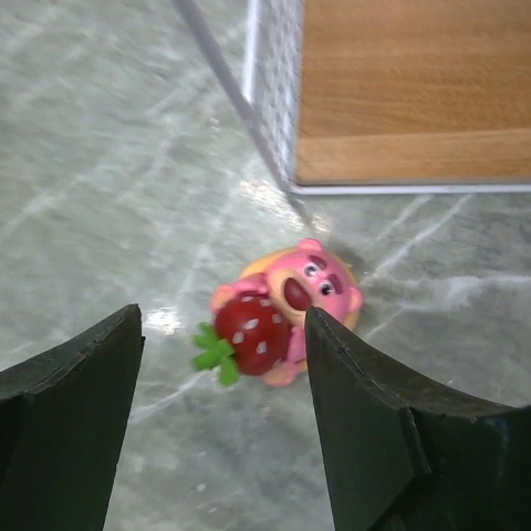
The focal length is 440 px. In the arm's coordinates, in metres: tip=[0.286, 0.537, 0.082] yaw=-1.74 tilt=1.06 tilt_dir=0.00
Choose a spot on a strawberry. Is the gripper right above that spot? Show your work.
Strawberry: pixel (247, 340)
Going straight down, the gripper lands at: (230, 317)
Gap right in the picture ≈ 0.006 m
Gap up in the picture ≈ -0.008 m
Picture right, in the arm's axes = (cos(yaw), sin(yaw)) = (cos(-1.74), sin(-1.74)) = (-0.168, -0.986)
Picture up, in the arm's axes = (-sin(yaw), cos(yaw)) = (0.986, -0.168)
Move = gap right · picture right + gap up · picture up = 0.006 · (-0.168, -0.986) + (-0.008) · (0.986, -0.168) = (-0.009, -0.005) m
New position = tip + move = (0.286, 0.537) + (-0.009, -0.005) = (0.277, 0.532) m
Length of the move = √((-0.009)² + (-0.005)²) = 0.010 m
Lined up (within 0.02 m)? 0.010 < 0.02, so yes
